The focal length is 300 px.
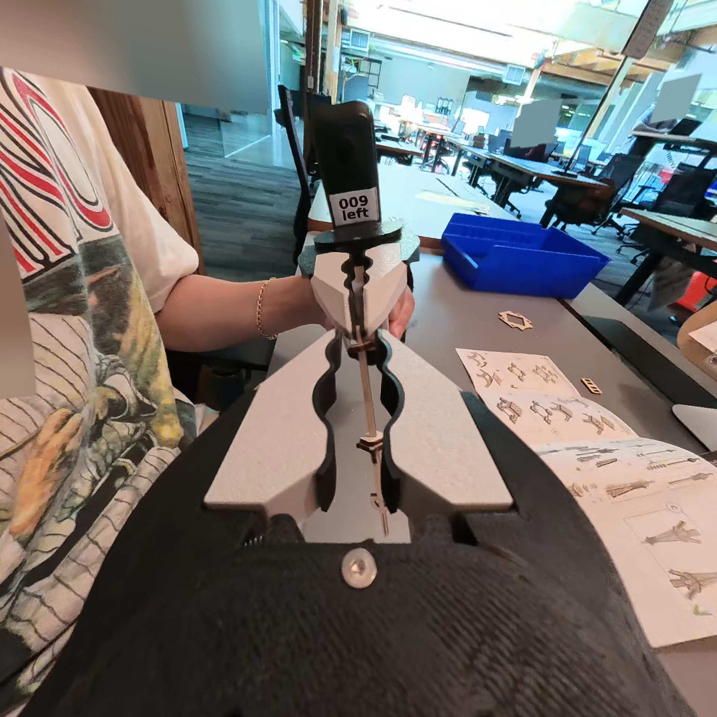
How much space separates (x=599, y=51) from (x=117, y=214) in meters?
7.721

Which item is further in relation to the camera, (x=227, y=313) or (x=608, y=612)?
(x=227, y=313)

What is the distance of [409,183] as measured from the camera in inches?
54.43

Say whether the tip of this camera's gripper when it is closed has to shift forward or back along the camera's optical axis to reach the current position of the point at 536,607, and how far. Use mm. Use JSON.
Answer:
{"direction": "back", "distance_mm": 107}

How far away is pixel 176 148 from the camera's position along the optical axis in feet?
2.329

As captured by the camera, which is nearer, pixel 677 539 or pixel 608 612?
pixel 608 612

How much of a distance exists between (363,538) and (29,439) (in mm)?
231

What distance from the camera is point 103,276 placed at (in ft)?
0.765

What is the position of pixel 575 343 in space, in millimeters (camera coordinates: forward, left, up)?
(543, -392, 27)

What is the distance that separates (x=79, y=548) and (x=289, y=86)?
6352 millimetres

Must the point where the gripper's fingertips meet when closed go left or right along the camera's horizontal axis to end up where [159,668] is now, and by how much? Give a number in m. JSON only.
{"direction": "left", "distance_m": 0.026}

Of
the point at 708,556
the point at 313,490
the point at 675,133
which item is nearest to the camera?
the point at 313,490

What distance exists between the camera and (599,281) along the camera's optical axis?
9.839 ft

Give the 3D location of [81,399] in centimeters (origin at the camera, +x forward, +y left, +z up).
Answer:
(19.7, 18.1, -2.7)

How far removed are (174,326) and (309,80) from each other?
15.894 feet

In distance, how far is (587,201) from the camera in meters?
3.063

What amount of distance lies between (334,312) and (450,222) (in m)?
0.698

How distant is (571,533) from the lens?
0.191ft

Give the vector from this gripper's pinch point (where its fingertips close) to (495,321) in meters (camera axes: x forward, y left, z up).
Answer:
(0.409, -0.255, 0.055)

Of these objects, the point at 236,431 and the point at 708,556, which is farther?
the point at 708,556

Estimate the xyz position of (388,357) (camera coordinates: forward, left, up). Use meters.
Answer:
(0.111, -0.011, 0.000)

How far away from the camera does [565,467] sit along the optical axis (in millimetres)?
304

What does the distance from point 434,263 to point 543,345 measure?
32.4 cm

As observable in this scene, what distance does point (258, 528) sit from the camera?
6.2 centimetres

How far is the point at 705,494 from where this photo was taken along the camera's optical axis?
26.7 cm

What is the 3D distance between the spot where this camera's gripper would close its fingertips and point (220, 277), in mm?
2105

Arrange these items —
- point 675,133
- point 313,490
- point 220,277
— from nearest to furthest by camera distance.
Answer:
point 313,490 → point 220,277 → point 675,133
